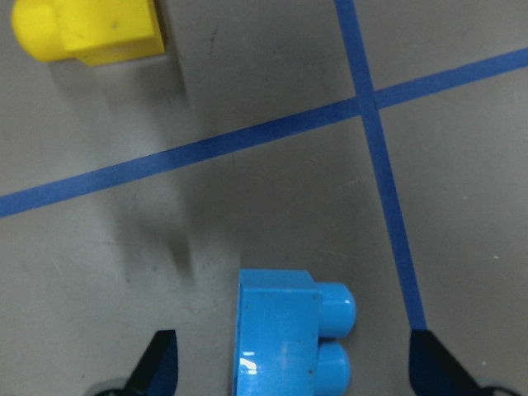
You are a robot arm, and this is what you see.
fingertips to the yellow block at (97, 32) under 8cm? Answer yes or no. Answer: No.
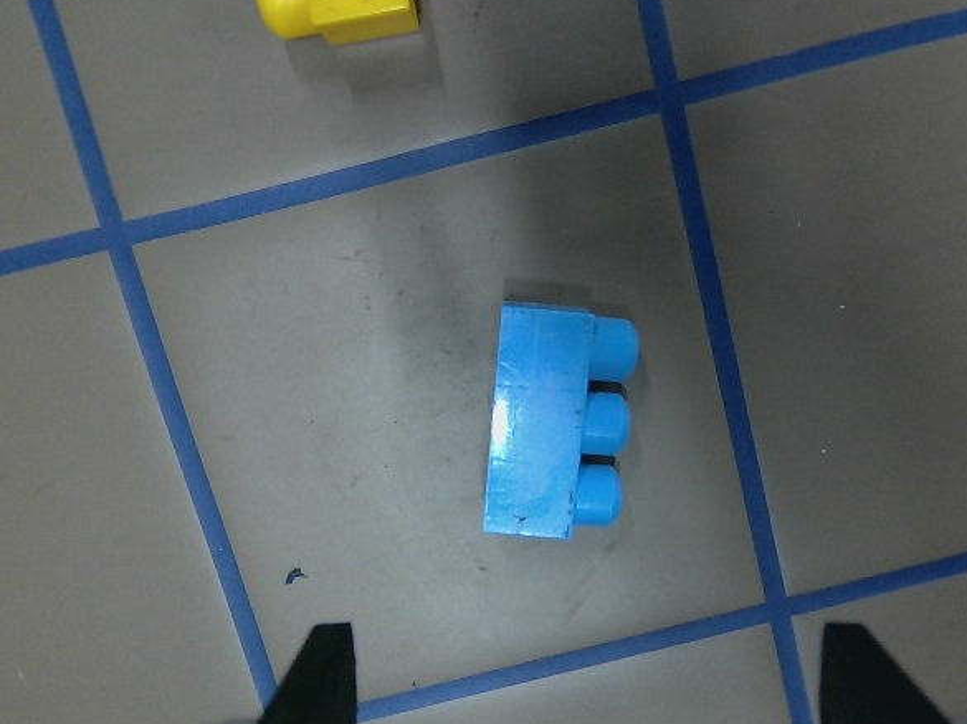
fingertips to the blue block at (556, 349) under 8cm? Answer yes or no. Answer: No.
